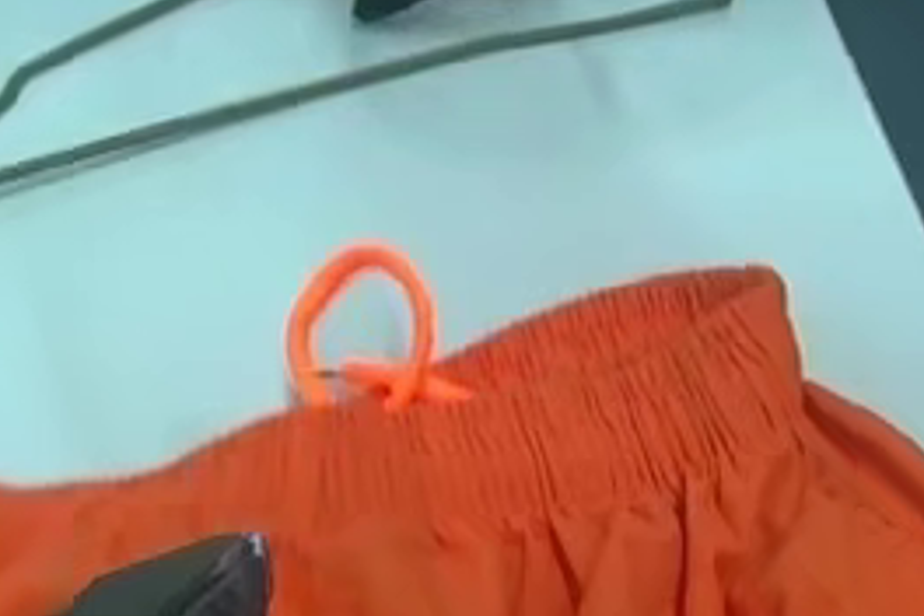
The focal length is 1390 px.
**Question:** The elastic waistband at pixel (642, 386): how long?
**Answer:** Around 106 millimetres, longest side.

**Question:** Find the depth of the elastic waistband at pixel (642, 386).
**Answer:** The depth is 241 millimetres.

